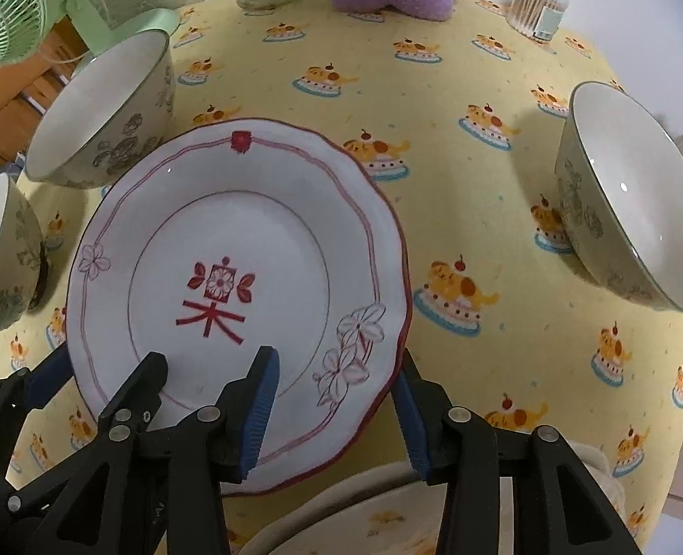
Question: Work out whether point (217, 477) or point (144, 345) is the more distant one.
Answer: Point (144, 345)

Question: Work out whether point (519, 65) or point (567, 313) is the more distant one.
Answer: Point (519, 65)

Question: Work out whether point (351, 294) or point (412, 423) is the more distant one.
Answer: Point (351, 294)

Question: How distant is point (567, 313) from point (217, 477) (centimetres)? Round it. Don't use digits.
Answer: Seventeen centimetres

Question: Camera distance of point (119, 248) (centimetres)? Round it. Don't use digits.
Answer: Fourteen centimetres

